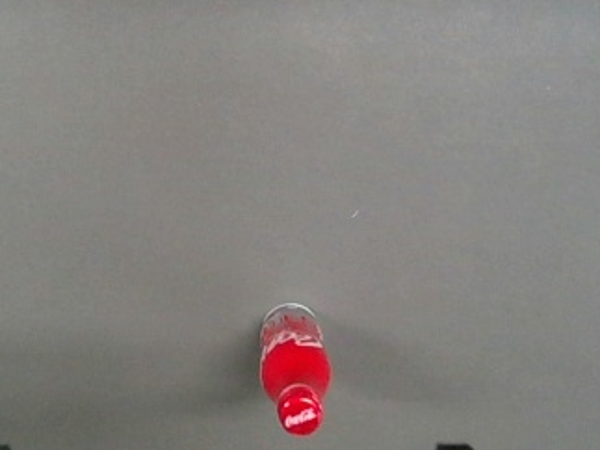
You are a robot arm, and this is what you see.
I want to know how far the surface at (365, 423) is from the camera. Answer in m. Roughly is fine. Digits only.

0.66

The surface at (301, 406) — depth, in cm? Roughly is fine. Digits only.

51

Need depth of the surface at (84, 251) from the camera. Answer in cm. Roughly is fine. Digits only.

62

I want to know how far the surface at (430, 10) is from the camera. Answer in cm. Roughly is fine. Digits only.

61

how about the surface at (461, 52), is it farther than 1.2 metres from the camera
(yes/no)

no

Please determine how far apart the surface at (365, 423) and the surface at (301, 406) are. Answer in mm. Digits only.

172

